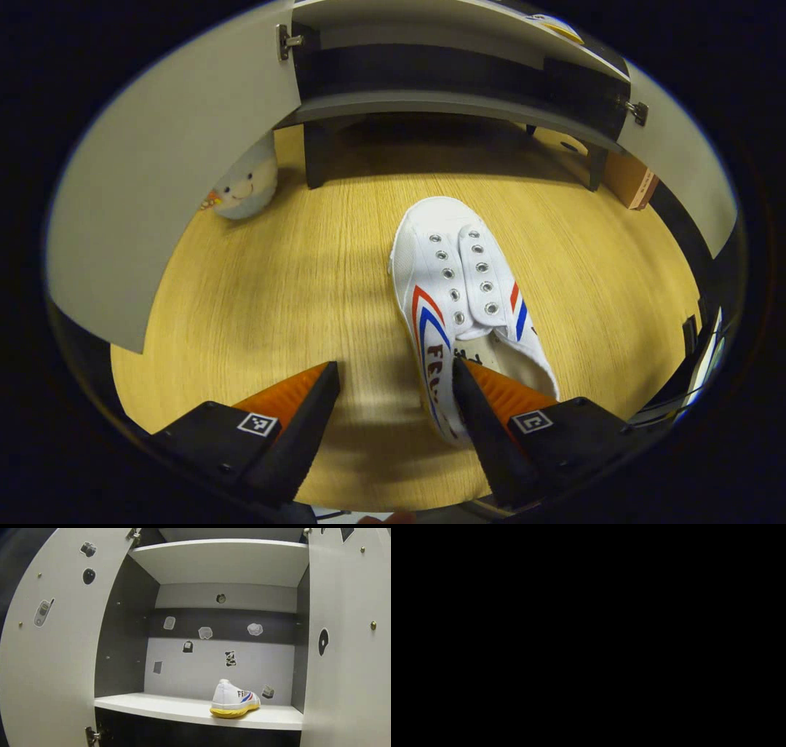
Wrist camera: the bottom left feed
Looking at this photo, what's the depth of pixel column 140, row 655, in inches? Round it. Digits only.
Answer: 27
Let me check the distance from pixel column 205, row 702 to pixel column 212, row 574. In inches, please. Round it. Digits only.
Answer: 18
Tell me which of pixel column 191, row 672 and pixel column 380, row 674 is more distant from the lens.
Answer: pixel column 191, row 672
Not the pixel distance, the real one: how far is pixel column 146, row 563 from pixel column 127, row 669, in inches? Round it. Digits only.
Answer: 14
What's the camera's distance to pixel column 205, row 702, in inches? Round it. Digits only.
Answer: 23
I want to know how far pixel column 146, row 563 is from the camera. In inches, please. Round it. Digits only.
Answer: 24
